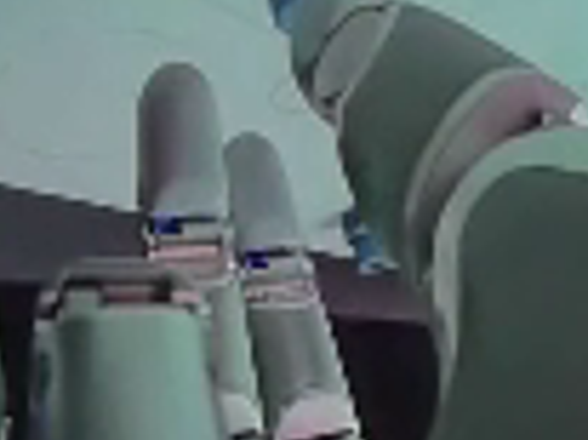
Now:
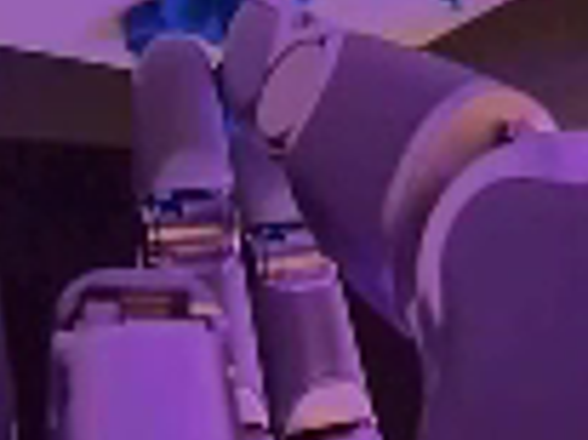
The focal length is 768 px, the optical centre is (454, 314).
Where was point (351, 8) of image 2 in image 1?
hidden
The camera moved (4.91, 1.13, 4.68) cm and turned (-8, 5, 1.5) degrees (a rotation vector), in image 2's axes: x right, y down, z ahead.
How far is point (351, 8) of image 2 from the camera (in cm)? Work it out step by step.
Match in image 1: hidden, so can't triangulate
Depth ≈ 32.7 cm
